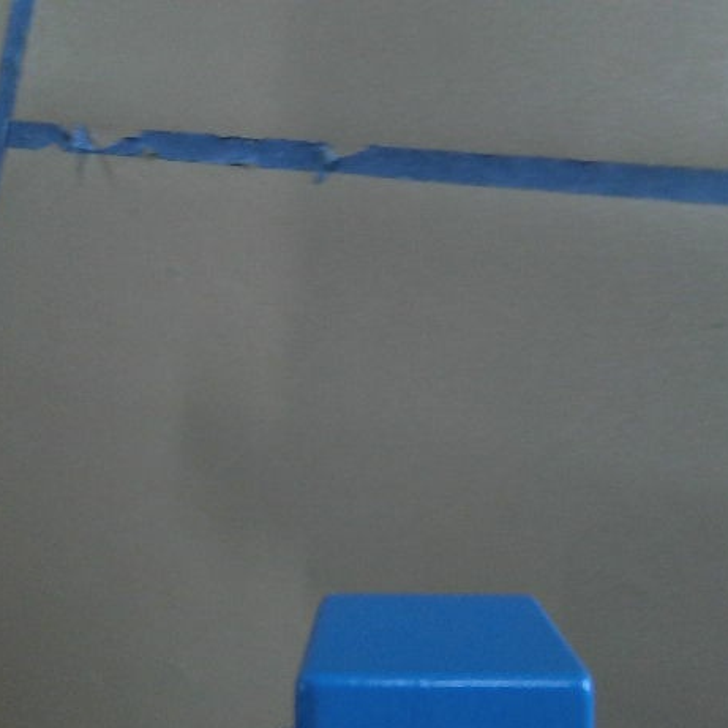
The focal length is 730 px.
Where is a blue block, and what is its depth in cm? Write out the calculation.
Location: (406, 675)
Edges: (299, 676), (589, 676)
Apparent size = 589 − 299 = 290 px
Real size ≈ 4.7 cm
Depth = focal length × real size / apparent size = 730 × 4.7 / 290 = 11.8 cm
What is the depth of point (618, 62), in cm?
21.2
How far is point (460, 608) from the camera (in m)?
0.152
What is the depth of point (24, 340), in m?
0.253
